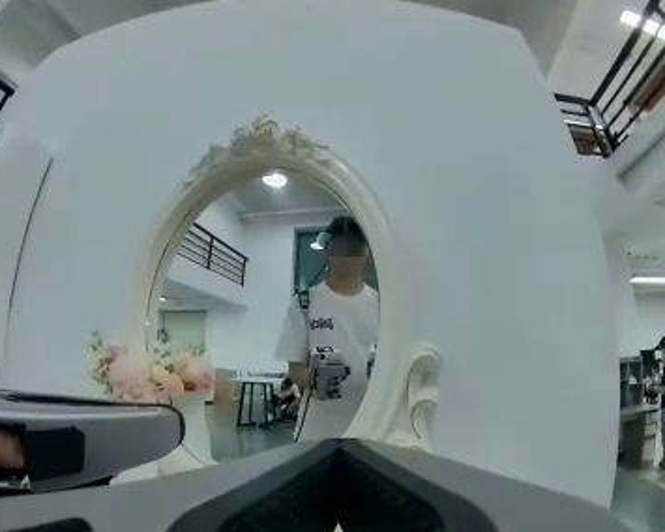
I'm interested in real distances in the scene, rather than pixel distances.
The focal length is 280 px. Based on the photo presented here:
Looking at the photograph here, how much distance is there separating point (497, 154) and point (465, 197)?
4.97 inches

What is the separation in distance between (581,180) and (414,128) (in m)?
0.35

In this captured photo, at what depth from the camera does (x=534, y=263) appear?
1.345ft

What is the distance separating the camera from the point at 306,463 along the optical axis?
8.1 centimetres

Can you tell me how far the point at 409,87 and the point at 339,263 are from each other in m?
0.42

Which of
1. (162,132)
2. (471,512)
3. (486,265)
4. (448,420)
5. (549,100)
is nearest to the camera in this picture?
(471,512)

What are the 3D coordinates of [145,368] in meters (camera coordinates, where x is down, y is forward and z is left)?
(0.155, 0.391, 0.304)

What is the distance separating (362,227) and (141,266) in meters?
0.44

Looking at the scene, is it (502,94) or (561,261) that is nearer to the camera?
(561,261)

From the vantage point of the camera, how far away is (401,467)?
74 millimetres

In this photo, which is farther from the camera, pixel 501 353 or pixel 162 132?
pixel 162 132

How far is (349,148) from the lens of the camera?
0.52 meters

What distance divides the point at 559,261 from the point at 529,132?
28.2cm

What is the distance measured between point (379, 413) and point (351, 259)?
24.9cm

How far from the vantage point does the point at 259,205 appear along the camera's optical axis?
55.6 cm

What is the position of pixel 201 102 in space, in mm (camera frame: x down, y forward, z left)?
(-431, 668, 338)

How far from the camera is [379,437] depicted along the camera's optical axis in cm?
33.6

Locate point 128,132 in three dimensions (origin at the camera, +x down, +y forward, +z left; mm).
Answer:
(-409, 716, 596)

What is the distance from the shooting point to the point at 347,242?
0.49m

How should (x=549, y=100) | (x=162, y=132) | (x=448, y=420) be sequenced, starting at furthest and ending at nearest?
1. (x=162, y=132)
2. (x=549, y=100)
3. (x=448, y=420)

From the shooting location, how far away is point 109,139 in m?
0.74

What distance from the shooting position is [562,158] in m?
0.46

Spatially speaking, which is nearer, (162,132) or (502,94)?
(502,94)
